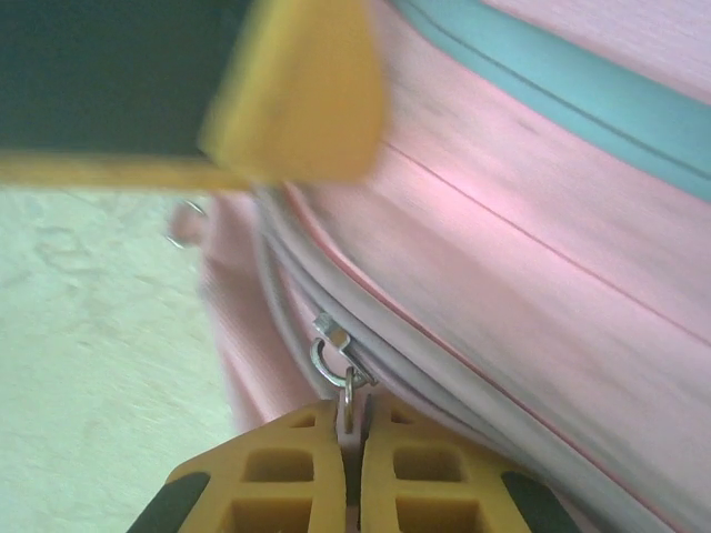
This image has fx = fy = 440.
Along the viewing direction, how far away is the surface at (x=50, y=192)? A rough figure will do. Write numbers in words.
twenty-one centimetres
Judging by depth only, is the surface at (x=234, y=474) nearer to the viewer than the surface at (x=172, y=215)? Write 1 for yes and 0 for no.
1
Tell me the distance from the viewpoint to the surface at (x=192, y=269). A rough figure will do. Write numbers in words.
eighteen centimetres
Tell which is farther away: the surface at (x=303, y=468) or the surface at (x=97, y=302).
the surface at (x=97, y=302)
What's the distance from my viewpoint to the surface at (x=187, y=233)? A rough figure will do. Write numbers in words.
eighteen centimetres
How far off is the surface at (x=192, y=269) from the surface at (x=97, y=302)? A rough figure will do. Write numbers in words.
five centimetres
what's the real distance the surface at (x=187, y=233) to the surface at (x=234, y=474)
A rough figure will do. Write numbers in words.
fourteen centimetres
